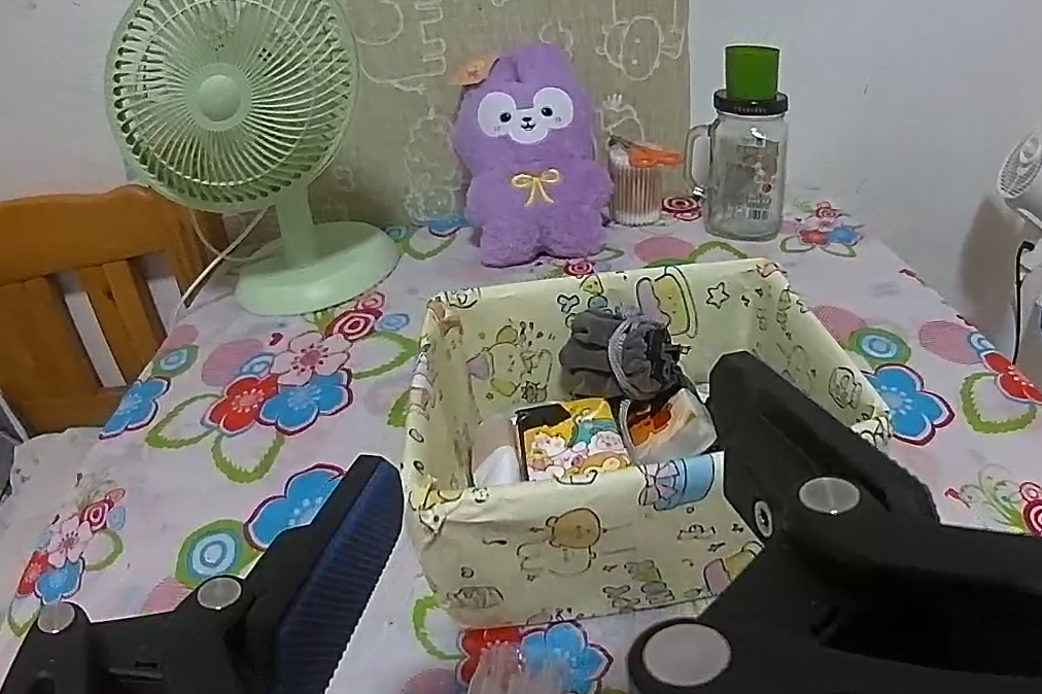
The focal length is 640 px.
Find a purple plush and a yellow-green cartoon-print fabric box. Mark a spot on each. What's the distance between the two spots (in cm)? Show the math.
Purple plush: at (524, 143), depth ≈ 56.7 cm
Yellow-green cartoon-print fabric box: at (633, 539), depth ≈ 23.2 cm
Offset in the image plane ≈ 24.9 cm
Depth offset = 56.7 - 23.2 = 33.5 cm
Distance = √(offset in the image plane² + depth offset²) = √(24.9² + 33.5²) = 41.7 cm
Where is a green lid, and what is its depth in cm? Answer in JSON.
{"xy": [748, 65], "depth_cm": 54.5}
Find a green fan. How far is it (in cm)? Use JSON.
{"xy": [233, 60], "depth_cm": 37.8}
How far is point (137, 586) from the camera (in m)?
0.257
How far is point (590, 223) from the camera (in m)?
0.592
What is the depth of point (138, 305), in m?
0.636
